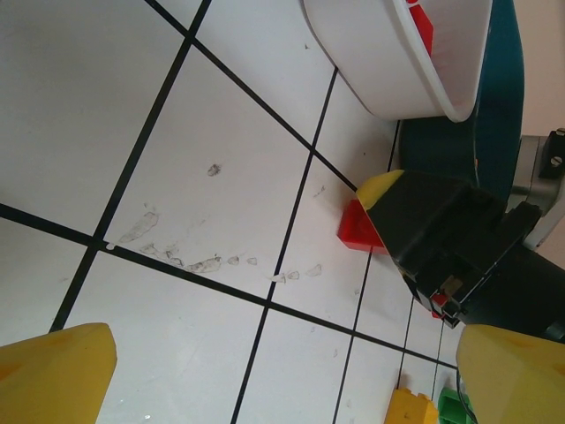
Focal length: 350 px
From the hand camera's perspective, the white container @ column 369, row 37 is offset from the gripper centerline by 74 millimetres up.
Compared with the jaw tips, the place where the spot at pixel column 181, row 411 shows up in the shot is lower.
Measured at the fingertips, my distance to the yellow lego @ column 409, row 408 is 268 millimetres.
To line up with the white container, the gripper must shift right.
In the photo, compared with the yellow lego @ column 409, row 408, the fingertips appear higher.
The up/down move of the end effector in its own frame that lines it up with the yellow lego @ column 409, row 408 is 211 millimetres down.
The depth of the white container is 201 millimetres.
